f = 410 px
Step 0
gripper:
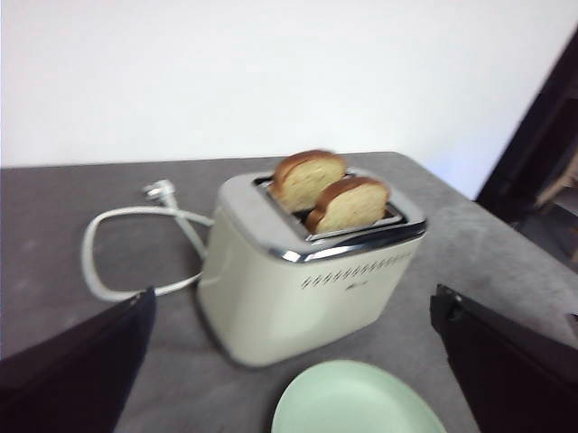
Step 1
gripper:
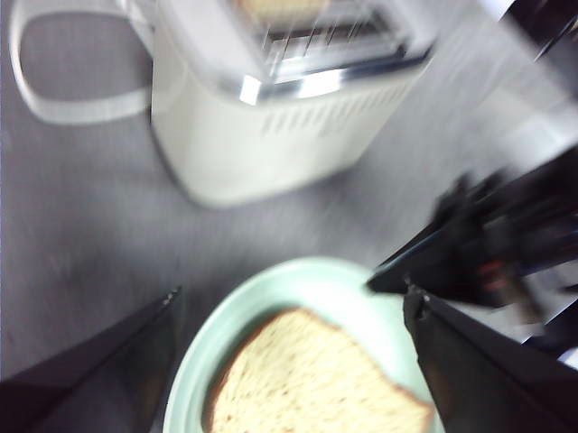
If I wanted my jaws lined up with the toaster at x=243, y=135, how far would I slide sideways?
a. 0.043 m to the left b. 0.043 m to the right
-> a. 0.043 m to the left
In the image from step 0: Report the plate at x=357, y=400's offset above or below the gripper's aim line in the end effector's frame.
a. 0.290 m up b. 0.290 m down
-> b. 0.290 m down
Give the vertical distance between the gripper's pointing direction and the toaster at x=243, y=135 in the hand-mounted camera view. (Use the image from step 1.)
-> 0.016 m up
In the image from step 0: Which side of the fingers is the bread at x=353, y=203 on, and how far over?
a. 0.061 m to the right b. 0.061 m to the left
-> a. 0.061 m to the right
